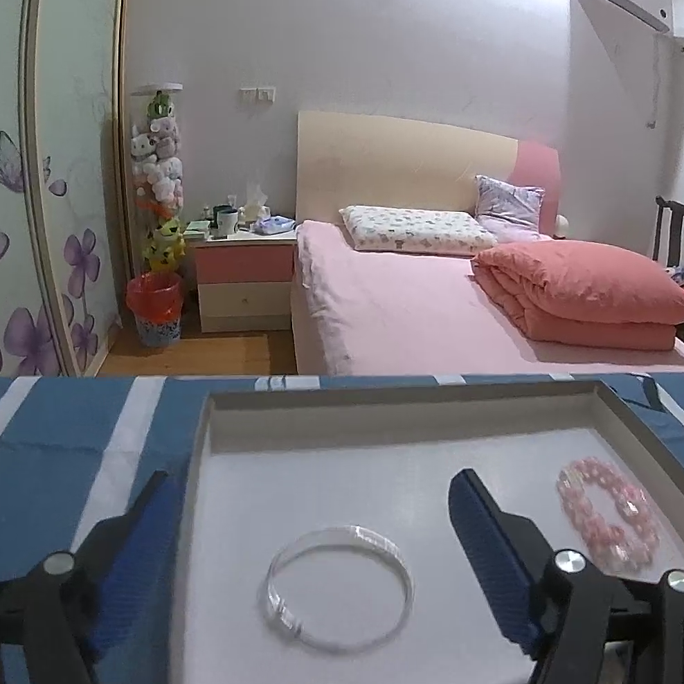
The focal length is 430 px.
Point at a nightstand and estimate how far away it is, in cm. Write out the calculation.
Pixel: (245, 272)
Endpoints: (241, 230), (245, 330)
Size in pixels = √((245 - 241)² + (330 - 230)²) = 100 px
Physical size ≈ 45.6 cm
Distance from the camera = focal length × physical size / size in pixels = 430 × 45.6 / 100 = 196.1 cm
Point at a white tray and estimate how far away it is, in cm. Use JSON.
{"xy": [283, 466], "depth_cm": 26.3}
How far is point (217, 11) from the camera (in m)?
1.441
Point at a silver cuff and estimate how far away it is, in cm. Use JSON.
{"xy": [337, 538], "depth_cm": 21.8}
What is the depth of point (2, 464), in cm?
23.9
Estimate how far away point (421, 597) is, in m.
0.186
